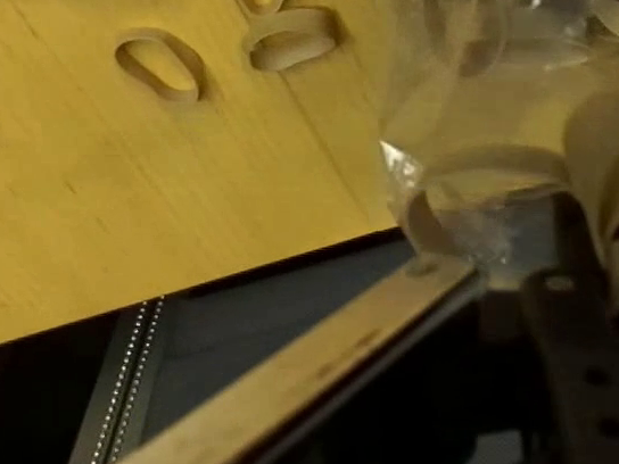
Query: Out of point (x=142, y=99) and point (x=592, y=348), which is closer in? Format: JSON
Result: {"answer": "point (x=592, y=348)"}
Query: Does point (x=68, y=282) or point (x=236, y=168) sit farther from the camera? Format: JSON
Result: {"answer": "point (x=68, y=282)"}
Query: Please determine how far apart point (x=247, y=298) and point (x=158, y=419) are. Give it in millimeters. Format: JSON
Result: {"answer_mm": 97}
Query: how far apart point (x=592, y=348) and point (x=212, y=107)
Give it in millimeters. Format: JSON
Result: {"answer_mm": 395}
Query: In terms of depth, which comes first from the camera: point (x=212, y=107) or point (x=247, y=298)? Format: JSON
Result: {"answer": "point (x=212, y=107)"}
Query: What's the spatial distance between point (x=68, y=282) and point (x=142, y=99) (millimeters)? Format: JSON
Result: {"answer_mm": 170}
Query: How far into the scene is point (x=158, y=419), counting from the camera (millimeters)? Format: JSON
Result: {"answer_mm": 597}
